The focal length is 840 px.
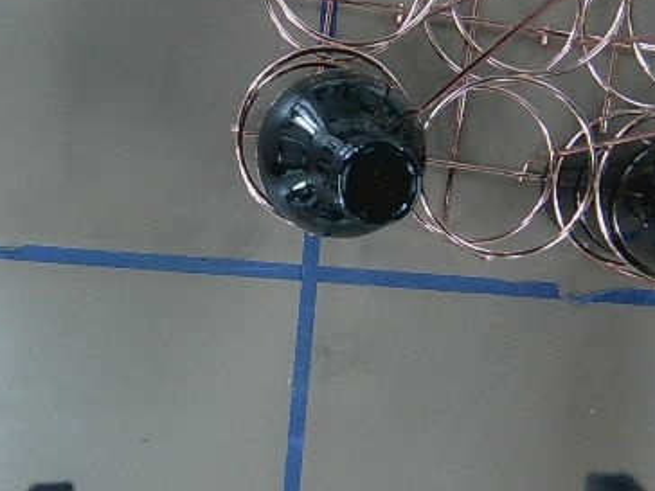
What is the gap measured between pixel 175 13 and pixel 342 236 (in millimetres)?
214

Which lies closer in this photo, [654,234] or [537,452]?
[654,234]

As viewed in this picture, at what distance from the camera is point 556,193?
47.6 centimetres

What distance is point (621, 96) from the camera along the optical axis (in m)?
0.48

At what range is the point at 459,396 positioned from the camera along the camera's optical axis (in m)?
0.53

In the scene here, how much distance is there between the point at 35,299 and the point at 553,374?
0.32 meters

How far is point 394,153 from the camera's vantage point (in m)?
0.25

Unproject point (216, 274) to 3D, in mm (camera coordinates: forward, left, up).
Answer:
(508, 67, -18)

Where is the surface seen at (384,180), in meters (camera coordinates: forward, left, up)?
(0.254, -0.017, 0.020)

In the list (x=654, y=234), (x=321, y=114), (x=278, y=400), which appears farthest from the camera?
(x=278, y=400)

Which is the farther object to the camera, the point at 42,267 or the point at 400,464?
the point at 400,464

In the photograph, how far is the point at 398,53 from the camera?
0.50m

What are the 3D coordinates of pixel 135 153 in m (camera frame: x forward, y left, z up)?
(0.496, 0.116, 0.055)

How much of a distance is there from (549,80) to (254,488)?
30.7 cm

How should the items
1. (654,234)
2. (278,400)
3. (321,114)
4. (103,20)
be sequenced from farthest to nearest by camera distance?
(278,400) > (103,20) > (654,234) > (321,114)

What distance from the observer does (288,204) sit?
351 mm

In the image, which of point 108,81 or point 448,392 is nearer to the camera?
point 108,81

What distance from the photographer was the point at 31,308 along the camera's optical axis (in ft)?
1.64

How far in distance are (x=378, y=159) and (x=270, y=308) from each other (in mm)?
273

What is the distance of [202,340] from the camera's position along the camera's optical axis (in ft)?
1.68

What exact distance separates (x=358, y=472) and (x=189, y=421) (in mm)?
108

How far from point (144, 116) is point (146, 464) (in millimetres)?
213

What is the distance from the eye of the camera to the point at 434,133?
0.51 metres
